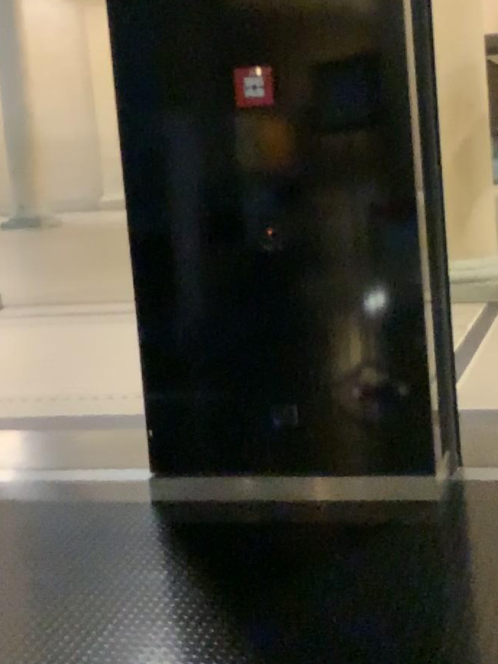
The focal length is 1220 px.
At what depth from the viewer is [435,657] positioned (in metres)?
3.15

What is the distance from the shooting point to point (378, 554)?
3.84 metres

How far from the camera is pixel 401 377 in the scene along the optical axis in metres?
4.23

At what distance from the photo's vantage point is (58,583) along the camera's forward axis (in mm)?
3870

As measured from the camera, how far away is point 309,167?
164 inches

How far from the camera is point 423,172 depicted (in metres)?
4.08

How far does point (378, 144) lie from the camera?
4095mm

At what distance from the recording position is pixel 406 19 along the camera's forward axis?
4.13m

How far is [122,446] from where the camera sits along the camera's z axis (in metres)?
5.00
